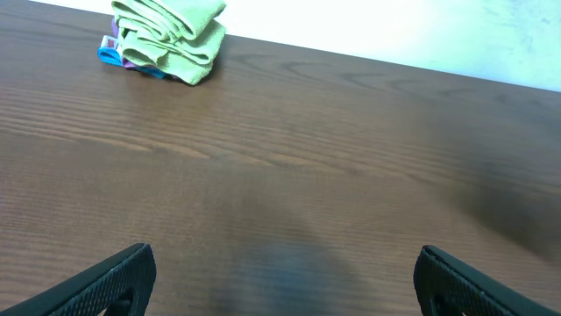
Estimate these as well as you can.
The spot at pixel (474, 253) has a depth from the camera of 28.7cm.
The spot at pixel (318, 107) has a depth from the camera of 43.3cm.
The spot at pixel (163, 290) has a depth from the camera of 21.1cm.
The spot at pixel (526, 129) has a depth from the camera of 50.3cm.
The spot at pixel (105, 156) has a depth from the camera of 29.1cm.
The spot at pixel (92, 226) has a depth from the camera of 23.7cm.
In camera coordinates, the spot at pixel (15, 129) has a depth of 29.6cm.
